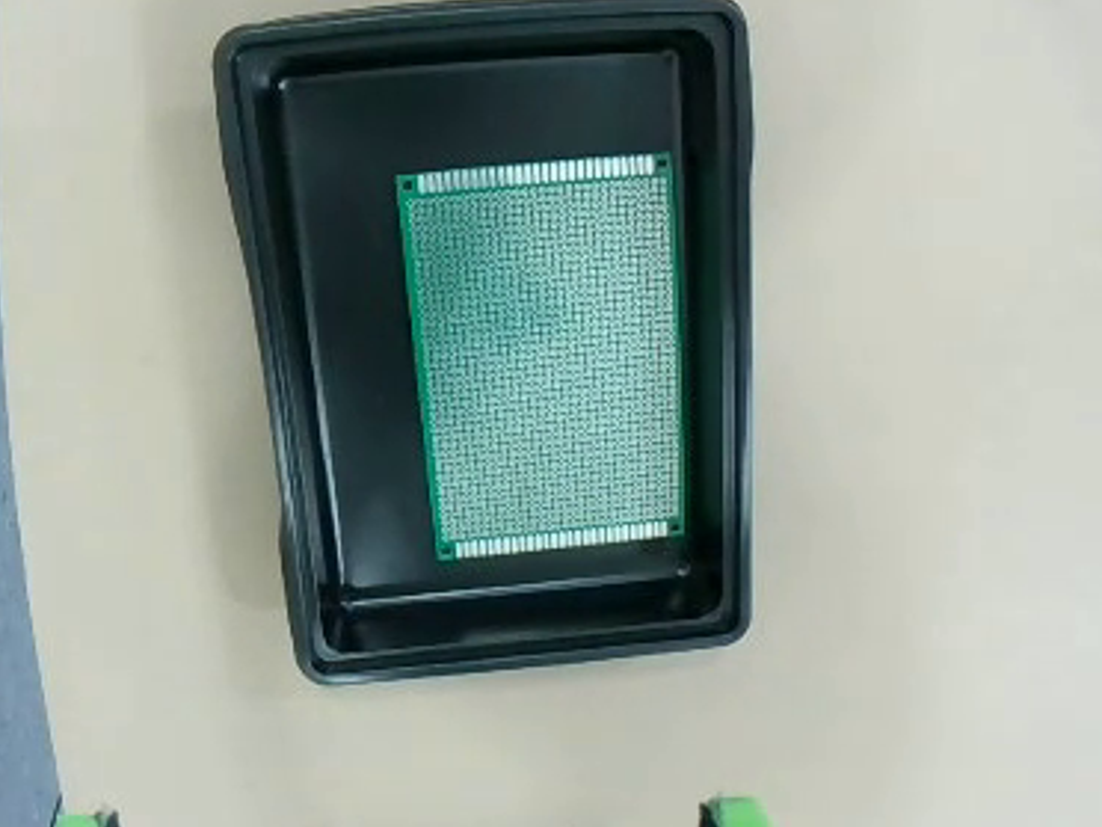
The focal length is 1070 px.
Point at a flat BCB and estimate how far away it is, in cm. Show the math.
Location: (546, 366)
Endpoints: (534, 164), (568, 545)
Size in the image = √((568 - 534)² + (545 - 164)²) = 383 px
Actual size ≈ 11.8 cm
Distance from the camera = focal length · actual size / size in the image = 1070 · 11.8 / 383 = 33.0 cm
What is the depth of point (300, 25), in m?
0.249
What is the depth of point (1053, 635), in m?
0.356
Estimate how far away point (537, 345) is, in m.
0.312
